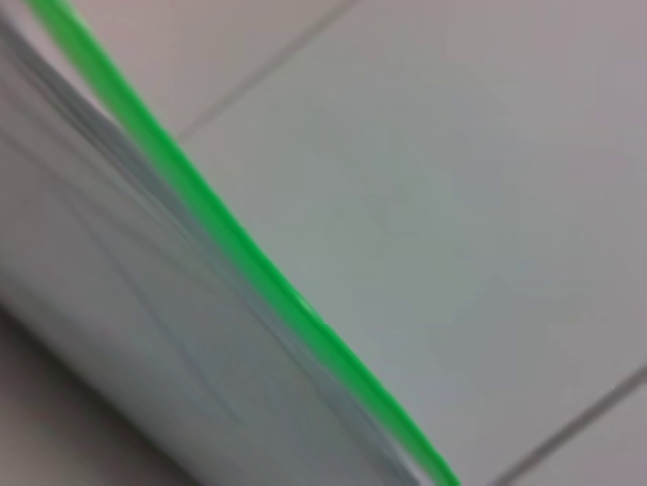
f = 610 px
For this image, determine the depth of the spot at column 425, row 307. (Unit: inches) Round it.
19 in
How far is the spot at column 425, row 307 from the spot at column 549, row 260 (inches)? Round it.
4 in
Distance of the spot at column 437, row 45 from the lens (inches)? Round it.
20 in
